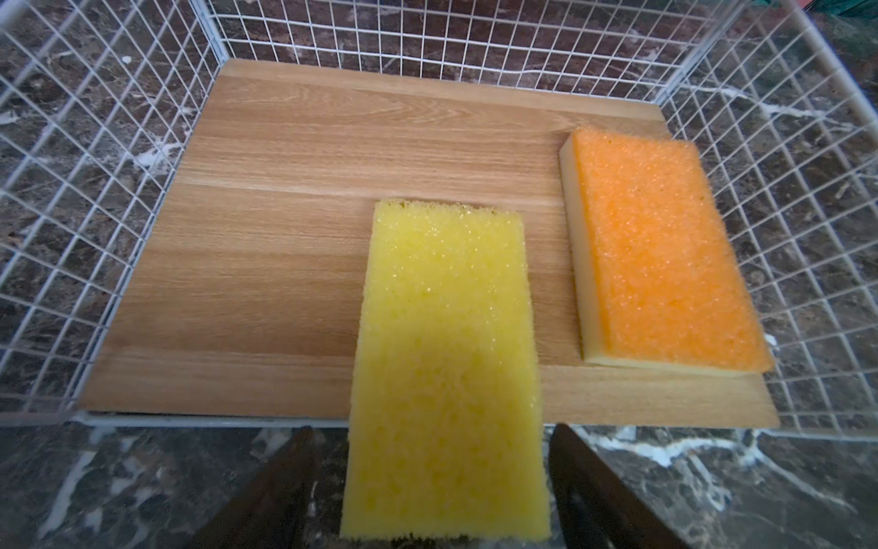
Operator: In pixel coordinates with the origin at the top-left and y increasing downward, which has the smaller y value: the yellow sponge seen at (446,473) or the orange sponge seen at (666,305)?
A) the yellow sponge
B) the orange sponge
Robot: B) the orange sponge
Operator: The arm nudges the orange sponge seen at (666,305) directly toward the yellow sponge seen at (446,473). In which image direction does the orange sponge seen at (666,305) move, left or right?
A) left
B) right
Robot: A) left
Operator: Does a push to the right in the image carry the yellow sponge seen at (446,473) toward or away from the orange sponge seen at (666,305)?
A) away from
B) toward
Robot: B) toward
